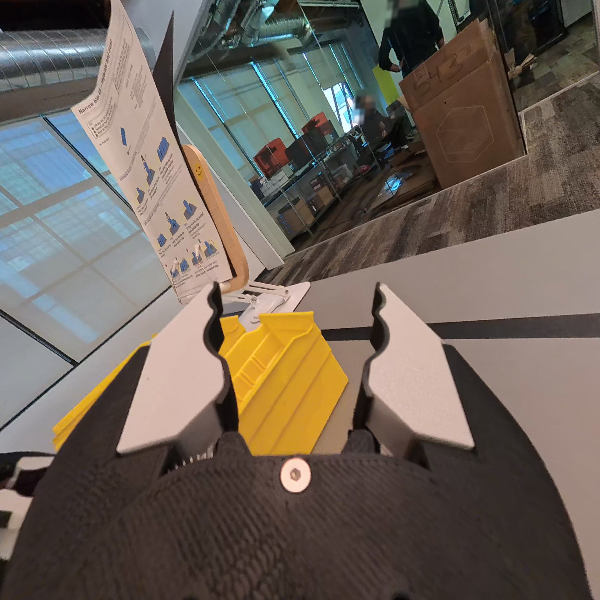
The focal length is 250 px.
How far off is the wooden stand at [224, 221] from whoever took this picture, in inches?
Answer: 14.9 inches
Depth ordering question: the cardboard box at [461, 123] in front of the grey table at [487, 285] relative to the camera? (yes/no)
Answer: No
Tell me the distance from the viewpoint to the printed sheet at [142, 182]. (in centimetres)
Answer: 50.3 centimetres
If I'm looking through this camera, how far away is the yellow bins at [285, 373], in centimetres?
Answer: 22.7 centimetres
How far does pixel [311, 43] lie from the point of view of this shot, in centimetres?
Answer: 487.2 centimetres
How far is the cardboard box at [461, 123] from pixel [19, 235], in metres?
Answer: 3.938 metres
